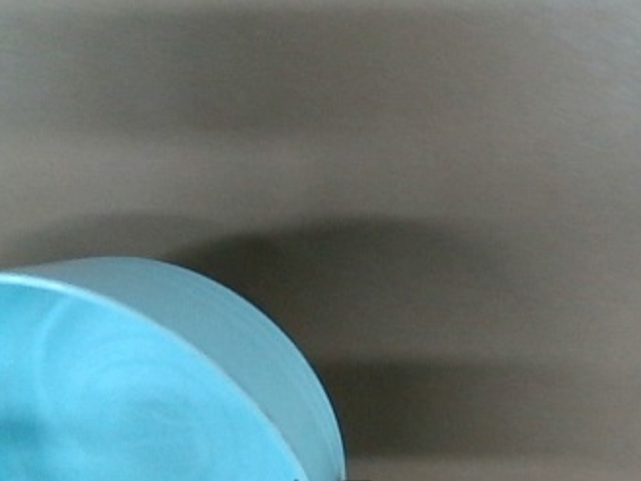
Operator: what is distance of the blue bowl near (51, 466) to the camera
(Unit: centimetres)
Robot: Approximately 19 centimetres
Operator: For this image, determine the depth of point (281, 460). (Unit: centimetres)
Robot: Approximately 18 centimetres
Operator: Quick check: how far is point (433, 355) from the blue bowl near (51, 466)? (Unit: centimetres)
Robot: Approximately 10 centimetres
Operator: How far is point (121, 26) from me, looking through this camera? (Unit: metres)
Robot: Approximately 0.19 metres
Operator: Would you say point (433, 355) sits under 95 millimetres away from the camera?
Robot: No
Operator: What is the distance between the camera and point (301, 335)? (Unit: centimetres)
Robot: Approximately 21 centimetres
